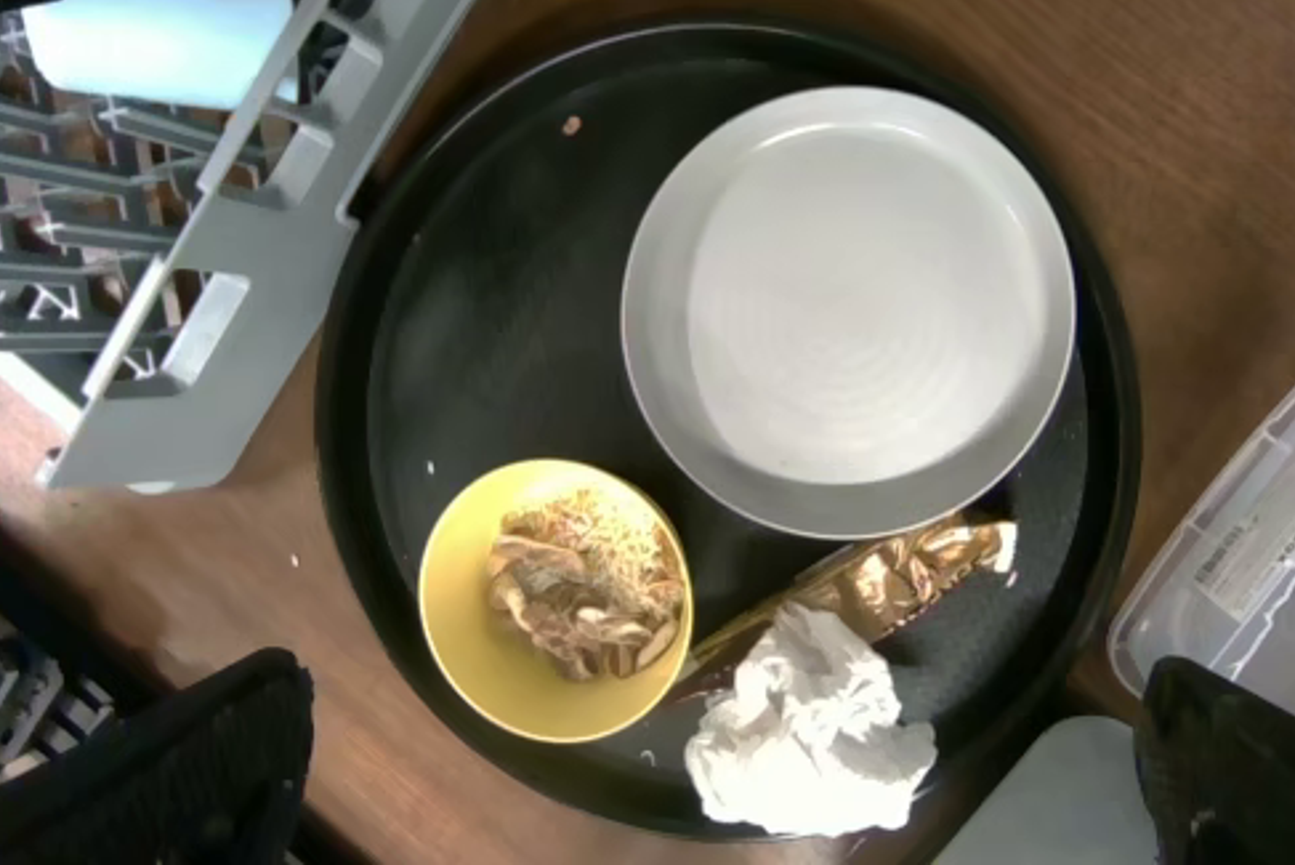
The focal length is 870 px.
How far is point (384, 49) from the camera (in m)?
0.346
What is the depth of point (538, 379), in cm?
40.5
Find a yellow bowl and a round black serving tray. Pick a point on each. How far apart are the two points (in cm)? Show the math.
Yellow bowl: pixel (551, 709), depth ~ 38.0 cm
Round black serving tray: pixel (474, 384), depth ~ 41.0 cm
Offset in the image plane ~ 14.9 cm
Depth offset = 41.0 - 38.0 = 3.0 cm
Straight-line distance = sqrt(offset in the image plane**2 + depth offset**2) = sqrt(14.9**2 + 3.0**2) = 15.2 cm
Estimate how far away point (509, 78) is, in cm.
38.1
